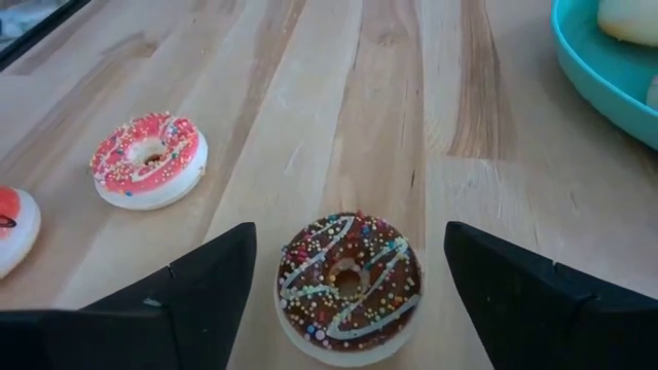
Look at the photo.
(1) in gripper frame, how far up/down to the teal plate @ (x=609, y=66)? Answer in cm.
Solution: 5 cm up
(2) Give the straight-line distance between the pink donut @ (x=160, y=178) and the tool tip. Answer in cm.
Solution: 8 cm
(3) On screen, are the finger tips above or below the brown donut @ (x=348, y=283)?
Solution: above
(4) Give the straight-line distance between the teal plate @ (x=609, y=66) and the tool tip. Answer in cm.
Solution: 18 cm
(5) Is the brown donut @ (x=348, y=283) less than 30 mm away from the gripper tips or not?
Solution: yes
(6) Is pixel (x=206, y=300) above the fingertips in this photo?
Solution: no
